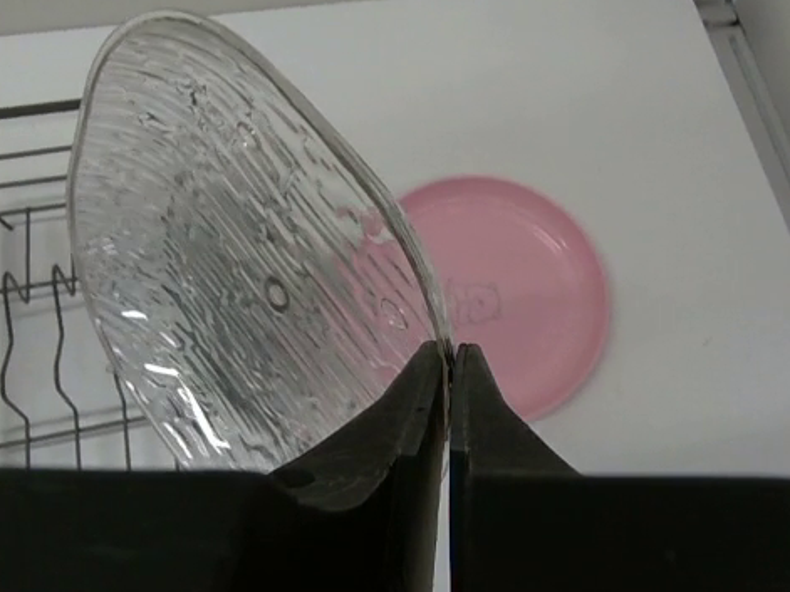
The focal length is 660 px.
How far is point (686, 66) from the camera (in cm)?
63.0
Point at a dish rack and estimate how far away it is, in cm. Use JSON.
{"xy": [27, 393], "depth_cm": 45.7}
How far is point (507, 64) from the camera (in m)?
0.604
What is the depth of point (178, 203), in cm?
18.4
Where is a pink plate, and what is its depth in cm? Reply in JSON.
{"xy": [519, 270], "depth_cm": 52.9}
